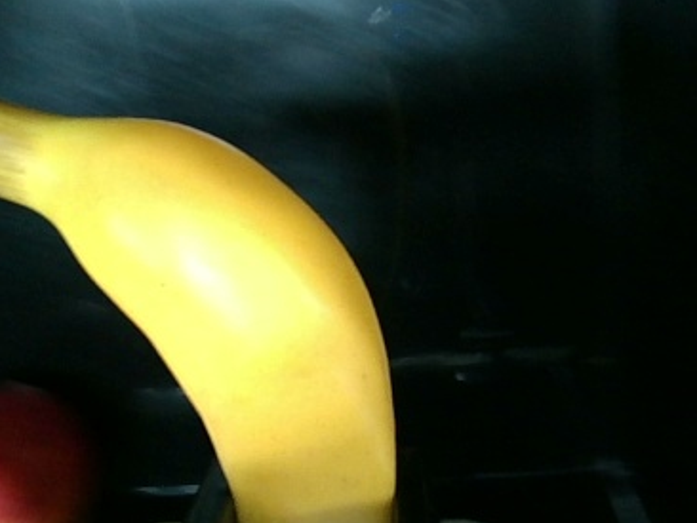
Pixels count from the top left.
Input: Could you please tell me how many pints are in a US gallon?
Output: There are 8 pints in a US gallon.
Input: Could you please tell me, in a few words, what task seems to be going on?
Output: Picking up or handling fruit
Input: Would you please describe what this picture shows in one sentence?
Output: A close-up of a yellow banana against a dark, slightly shiny background, with part of a blurry red object at the lower left.
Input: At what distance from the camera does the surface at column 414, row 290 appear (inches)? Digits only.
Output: 10.9
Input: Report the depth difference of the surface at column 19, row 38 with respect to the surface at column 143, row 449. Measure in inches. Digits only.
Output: -2.4
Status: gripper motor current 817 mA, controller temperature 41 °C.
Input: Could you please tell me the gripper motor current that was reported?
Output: 817 mA
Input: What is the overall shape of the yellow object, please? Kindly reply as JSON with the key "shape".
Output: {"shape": "curved"}
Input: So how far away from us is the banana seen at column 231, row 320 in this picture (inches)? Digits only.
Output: 4.9
